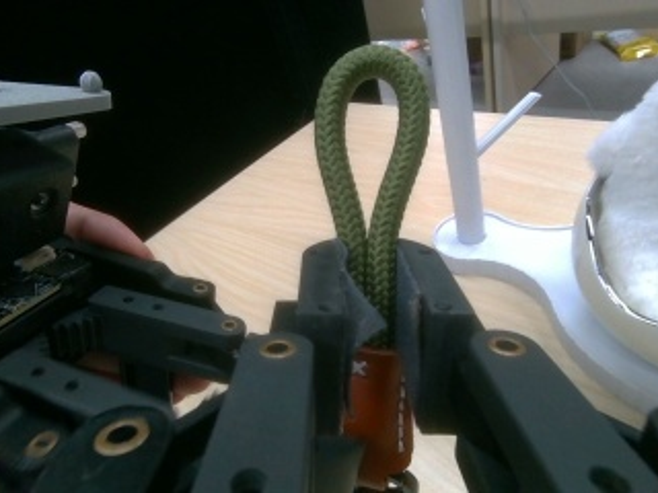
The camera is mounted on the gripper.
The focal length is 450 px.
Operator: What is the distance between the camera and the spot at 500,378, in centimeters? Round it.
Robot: about 6 centimeters
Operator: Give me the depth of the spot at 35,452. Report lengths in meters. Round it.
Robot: about 0.09 meters
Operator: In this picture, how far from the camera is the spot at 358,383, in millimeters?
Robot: about 92 millimeters
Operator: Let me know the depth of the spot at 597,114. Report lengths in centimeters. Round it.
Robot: about 164 centimeters
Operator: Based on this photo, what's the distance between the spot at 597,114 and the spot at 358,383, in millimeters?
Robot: about 1904 millimeters
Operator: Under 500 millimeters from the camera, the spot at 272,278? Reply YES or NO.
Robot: YES
